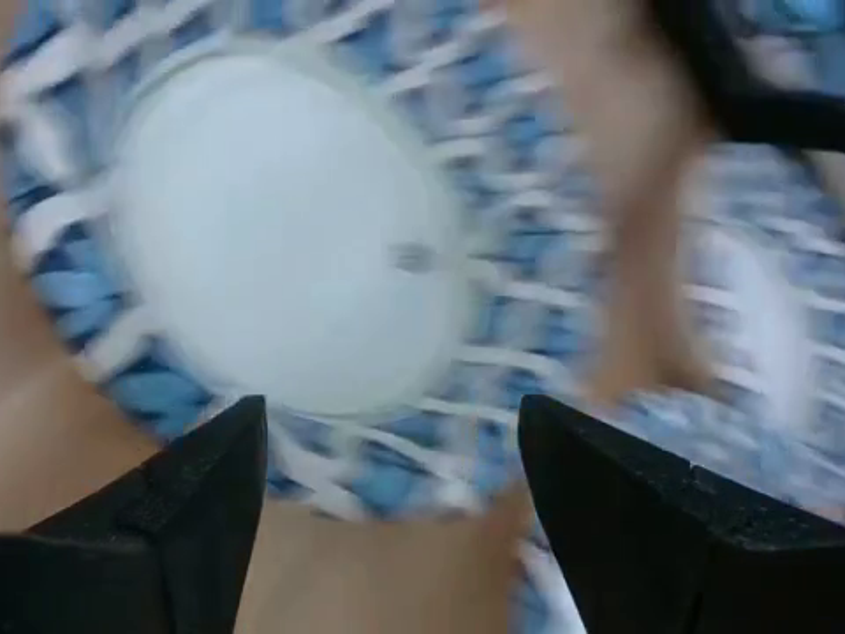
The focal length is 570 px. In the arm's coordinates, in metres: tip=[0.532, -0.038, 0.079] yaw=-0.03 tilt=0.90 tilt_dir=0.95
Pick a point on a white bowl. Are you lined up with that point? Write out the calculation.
White bowl: at (286, 247)
Going straight down, the gripper lands at: (298, 445)
Gap right in the picture ≈ 0.011 m, after correcting for the viewing angle (in raw pixels, the point is left of the landing spot)
Gap up in the picture ≈ 0.069 m
Picture right, in the arm's axes = (cos(yaw), sin(yaw)) = (cos(-0.03), sin(-0.03)) = (1.000, -0.030)
Picture up, in the arm's axes = (-sin(yaw), cos(yaw)) = (0.030, 1.000)
Move = gap right × picture right + gap up × picture up = 0.011 × (1.000, -0.030) + 0.069 × (0.030, 1.000) = (0.013, 0.069) m
Target = tip + move = (0.532, -0.038) + (0.013, 0.069) = (0.545, 0.031) m
Length of the move = √(0.013² + 0.069²) = 0.070 m
Lined up (within 0.02 m)? 0.070 ≥ 0.02, so no
